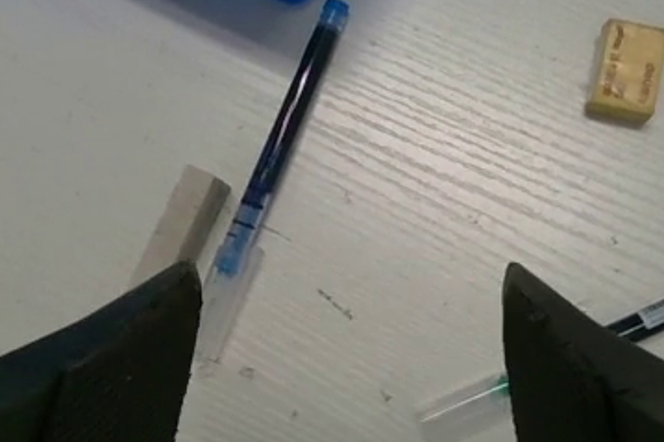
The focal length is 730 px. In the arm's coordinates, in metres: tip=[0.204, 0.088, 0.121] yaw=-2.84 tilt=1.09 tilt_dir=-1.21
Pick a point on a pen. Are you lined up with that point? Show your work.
Pen: at (278, 137)
Where the gripper would land if lowered vertically: (392, 305)
Offset right in the image ≈ -0.042 m
Offset up in the image ≈ 0.060 m
Image right, in the arm's axes = (cos(yaw), sin(yaw)) = (cos(-2.84), sin(-2.84)) = (-0.955, -0.297)
Image up, in the arm's axes = (-sin(yaw), cos(yaw)) = (0.297, -0.955)
Move = offset right × image right + offset up × image up = -0.042 × (-0.955, -0.297) + 0.060 × (0.297, -0.955) = (0.058, -0.045) m
Goal = tip + move = (0.204, 0.088) + (0.058, -0.045) = (0.262, 0.043) m
Distance to move = √(0.058² + (-0.045)²) = 0.073 m
Lined up (within 0.02 m)? 0.073 ≥ 0.02, so no
